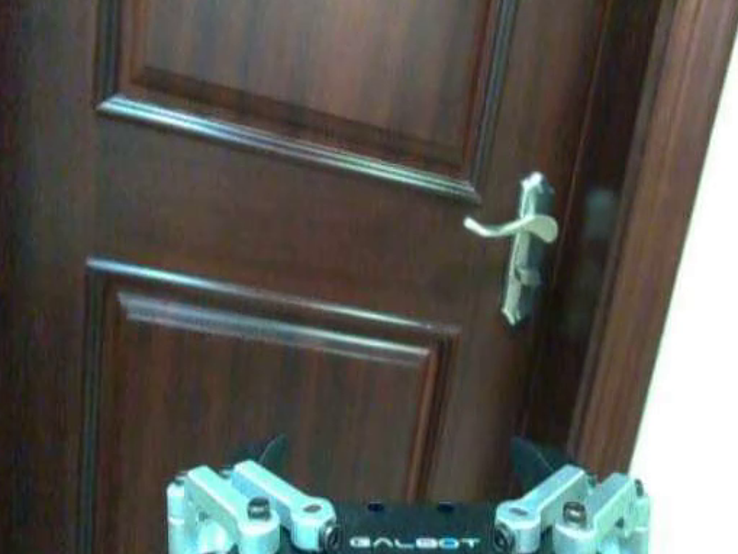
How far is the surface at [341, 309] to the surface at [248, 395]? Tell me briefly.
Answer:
Taking depth into account, the surface at [341, 309] and the surface at [248, 395] are 14.8 centimetres apart.
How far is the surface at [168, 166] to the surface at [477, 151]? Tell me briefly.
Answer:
Taking depth into account, the surface at [168, 166] and the surface at [477, 151] are 37.4 centimetres apart.
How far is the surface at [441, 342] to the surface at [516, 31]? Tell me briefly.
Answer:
Taking depth into account, the surface at [441, 342] and the surface at [516, 31] are 30.9 centimetres apart.
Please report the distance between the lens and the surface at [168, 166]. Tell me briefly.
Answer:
The surface at [168, 166] sits 55.4 centimetres from the camera.
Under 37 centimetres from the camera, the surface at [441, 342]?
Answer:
No
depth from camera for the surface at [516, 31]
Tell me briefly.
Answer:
The distance from the camera to the surface at [516, 31] is 57.8 centimetres.
